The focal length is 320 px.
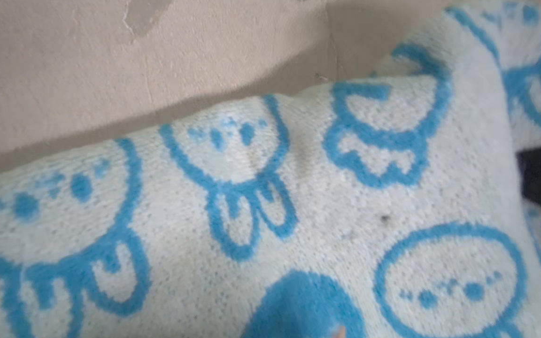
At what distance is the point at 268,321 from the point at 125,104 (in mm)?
89

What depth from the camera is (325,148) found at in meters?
0.11

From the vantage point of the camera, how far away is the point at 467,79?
118 millimetres

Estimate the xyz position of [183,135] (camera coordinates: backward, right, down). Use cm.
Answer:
(-10.1, -2.9, -1.1)

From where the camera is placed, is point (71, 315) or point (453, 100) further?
point (453, 100)

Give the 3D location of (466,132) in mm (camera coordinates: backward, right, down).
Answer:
(-119, 68, -12)

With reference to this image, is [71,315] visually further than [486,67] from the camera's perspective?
No

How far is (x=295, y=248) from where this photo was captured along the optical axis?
0.355 feet

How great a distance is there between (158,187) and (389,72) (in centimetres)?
9.5

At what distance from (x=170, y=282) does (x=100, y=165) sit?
4.0 cm

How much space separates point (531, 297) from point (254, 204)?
0.358 feet

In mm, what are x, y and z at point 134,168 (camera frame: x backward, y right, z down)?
(-94, -43, 0)

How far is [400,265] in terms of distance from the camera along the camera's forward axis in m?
0.12

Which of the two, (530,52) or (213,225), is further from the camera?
(530,52)

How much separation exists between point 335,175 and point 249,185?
2.9 centimetres

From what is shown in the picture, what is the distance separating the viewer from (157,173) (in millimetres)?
96

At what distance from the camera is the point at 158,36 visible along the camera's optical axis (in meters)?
0.13

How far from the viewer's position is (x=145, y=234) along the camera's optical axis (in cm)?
9.4

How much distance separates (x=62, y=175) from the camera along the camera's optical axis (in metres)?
0.09

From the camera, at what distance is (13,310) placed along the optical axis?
0.261 ft
